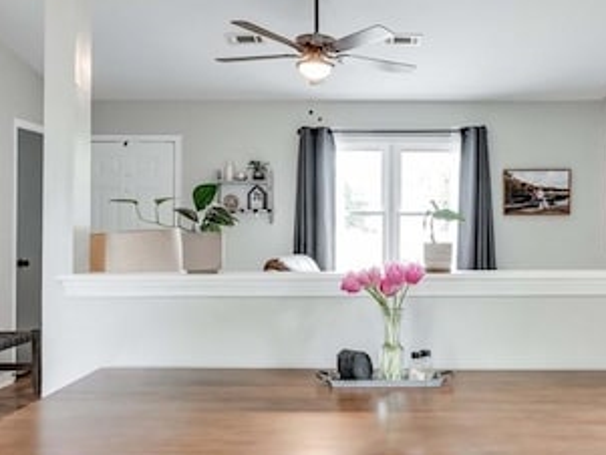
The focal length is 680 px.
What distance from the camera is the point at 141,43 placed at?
5403 millimetres

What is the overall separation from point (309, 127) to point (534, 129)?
215cm

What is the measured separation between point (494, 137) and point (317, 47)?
3092mm

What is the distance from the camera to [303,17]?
185 inches

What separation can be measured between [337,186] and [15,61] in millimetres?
2911

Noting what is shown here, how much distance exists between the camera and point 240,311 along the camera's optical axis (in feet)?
7.49

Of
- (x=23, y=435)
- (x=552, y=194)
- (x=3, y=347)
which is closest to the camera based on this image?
(x=23, y=435)

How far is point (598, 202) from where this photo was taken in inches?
239

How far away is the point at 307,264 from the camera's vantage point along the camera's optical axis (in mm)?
5084

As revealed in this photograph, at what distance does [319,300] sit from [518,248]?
4505 millimetres

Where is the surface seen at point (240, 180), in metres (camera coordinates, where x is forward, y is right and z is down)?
(6.62, -0.57, -0.45)

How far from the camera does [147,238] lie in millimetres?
2435

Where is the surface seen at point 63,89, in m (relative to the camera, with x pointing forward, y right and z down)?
(2.38, -0.79, -0.46)

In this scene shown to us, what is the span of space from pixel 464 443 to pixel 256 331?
1054mm

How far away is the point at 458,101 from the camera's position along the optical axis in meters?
6.38

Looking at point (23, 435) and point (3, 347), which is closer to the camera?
point (23, 435)

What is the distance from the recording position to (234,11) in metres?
4.71

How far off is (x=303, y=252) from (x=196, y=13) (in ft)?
8.17

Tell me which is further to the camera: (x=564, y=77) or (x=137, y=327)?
(x=564, y=77)

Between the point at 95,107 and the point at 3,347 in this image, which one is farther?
the point at 95,107

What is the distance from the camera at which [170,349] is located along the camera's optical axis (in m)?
2.30

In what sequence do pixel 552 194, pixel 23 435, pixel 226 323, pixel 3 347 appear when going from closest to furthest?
pixel 23 435 → pixel 226 323 → pixel 3 347 → pixel 552 194

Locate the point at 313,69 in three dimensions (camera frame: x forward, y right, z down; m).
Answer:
(3.87, 0.07, -0.89)
